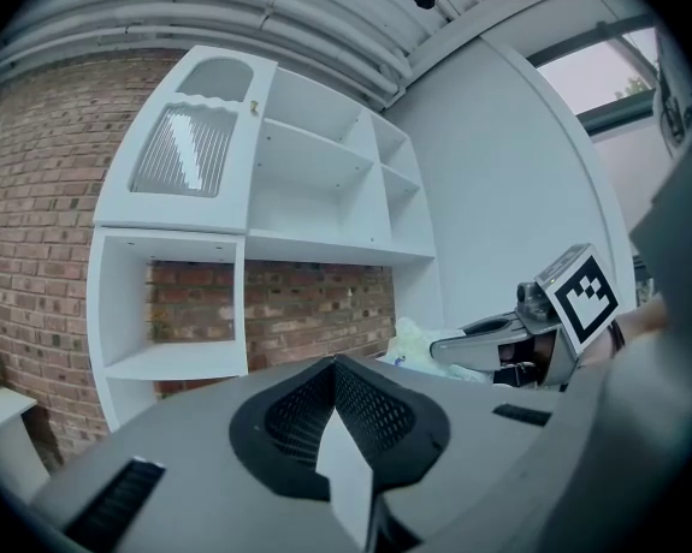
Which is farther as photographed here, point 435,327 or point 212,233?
point 435,327

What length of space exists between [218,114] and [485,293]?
1198 mm

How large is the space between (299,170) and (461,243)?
0.86 meters

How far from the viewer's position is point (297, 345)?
677 mm

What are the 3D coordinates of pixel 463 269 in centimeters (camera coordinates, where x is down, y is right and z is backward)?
(-2.9, 61.7, -86.5)

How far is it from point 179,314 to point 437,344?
26.49 inches

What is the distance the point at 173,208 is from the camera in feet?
0.75

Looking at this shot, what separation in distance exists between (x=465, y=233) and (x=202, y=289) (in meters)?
1.18

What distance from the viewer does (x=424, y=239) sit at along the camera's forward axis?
0.74 meters

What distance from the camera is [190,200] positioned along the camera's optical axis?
0.805ft

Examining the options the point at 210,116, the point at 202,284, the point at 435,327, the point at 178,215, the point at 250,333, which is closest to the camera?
the point at 178,215

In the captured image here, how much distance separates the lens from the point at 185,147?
0.786 feet

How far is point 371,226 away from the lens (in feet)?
1.97

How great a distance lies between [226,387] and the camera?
0.07m

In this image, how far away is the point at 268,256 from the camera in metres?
0.52

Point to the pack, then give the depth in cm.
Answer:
(414, 346), 21.2 cm

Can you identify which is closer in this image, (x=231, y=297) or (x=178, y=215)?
(x=178, y=215)

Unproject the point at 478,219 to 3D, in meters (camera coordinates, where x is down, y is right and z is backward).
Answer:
(-0.284, 0.682, -0.796)
